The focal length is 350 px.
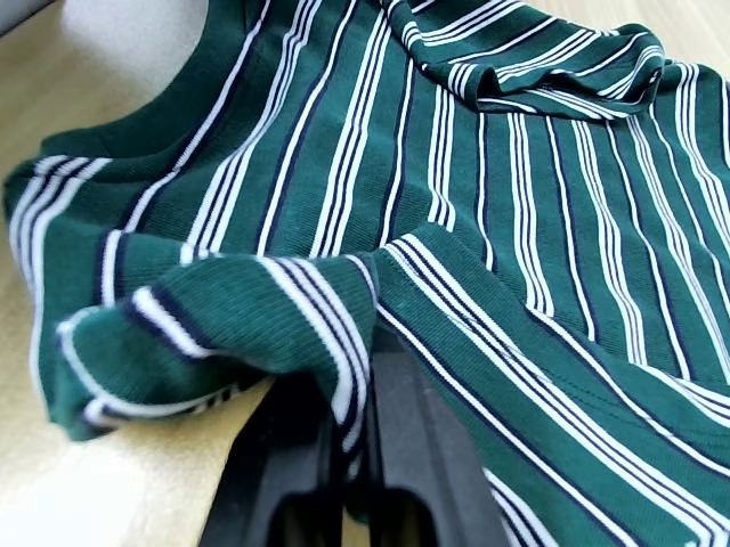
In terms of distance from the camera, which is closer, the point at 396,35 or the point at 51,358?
the point at 51,358

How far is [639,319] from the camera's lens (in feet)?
0.449

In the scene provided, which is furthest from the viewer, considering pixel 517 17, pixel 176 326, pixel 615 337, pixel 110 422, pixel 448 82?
pixel 517 17

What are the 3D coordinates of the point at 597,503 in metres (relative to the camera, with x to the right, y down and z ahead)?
(0.064, 0.058, 0.095)

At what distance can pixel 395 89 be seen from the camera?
0.164 meters

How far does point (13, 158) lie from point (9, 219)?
2.3 centimetres

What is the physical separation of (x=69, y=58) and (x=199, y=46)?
0.048 m

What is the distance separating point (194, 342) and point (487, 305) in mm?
88

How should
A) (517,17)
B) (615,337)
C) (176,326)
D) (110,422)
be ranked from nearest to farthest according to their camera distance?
(176,326) → (110,422) → (615,337) → (517,17)

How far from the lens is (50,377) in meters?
0.089

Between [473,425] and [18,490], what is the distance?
11.9 centimetres

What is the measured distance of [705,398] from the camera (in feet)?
0.388

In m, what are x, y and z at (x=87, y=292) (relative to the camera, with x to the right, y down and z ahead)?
(-0.074, -0.001, 0.092)

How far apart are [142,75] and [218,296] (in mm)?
125

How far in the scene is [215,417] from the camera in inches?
3.64

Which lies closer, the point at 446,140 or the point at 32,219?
the point at 32,219

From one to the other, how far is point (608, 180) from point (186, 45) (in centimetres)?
20.5

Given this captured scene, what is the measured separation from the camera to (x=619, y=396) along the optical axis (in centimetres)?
11.2

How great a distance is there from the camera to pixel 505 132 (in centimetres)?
17.4

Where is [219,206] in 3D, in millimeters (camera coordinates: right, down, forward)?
(-46, -28, 109)

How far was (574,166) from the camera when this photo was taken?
176 mm

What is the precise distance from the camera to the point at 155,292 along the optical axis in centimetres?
6.5

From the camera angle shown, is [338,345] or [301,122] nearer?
[338,345]
